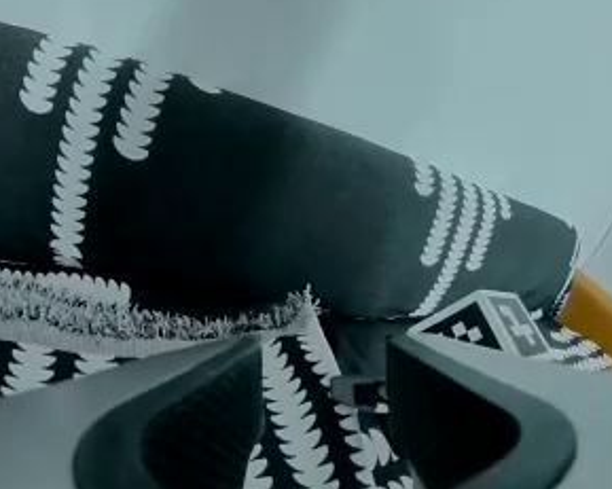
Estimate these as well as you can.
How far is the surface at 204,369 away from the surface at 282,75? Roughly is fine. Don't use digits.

forty-two centimetres

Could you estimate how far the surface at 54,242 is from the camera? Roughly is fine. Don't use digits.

thirty-seven centimetres

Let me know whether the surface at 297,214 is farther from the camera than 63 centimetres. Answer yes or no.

no

